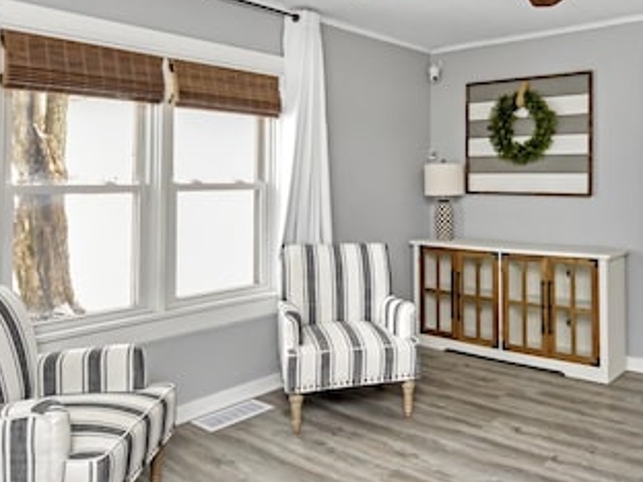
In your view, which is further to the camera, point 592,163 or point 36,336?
point 592,163

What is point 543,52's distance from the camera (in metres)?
4.29

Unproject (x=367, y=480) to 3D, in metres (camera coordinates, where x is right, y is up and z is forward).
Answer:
(0.22, -1.05, 2.76)

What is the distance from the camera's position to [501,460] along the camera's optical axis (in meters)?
2.83

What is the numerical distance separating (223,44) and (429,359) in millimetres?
2569

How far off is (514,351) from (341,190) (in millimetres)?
1684

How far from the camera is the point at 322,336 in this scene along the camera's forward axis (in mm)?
3545

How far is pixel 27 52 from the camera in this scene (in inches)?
118

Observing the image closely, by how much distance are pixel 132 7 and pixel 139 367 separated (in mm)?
1806

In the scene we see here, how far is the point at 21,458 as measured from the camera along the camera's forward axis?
220cm

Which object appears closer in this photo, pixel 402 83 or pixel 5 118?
pixel 5 118

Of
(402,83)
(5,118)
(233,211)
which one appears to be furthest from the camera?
(402,83)

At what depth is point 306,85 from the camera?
13.0ft

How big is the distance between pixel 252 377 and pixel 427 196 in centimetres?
201

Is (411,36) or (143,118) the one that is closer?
(143,118)

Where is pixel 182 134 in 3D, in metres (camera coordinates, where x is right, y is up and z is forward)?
(-0.74, 0.60, 3.66)

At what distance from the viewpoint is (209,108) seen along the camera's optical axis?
3611 millimetres

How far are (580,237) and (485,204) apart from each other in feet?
2.78

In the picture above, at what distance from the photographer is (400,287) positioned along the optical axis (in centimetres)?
489

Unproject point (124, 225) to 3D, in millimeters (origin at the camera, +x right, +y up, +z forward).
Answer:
(-988, 89, 3510)

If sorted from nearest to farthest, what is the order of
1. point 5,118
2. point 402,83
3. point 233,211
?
point 5,118 → point 233,211 → point 402,83

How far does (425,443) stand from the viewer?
309 cm

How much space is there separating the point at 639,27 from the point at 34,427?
3934 mm
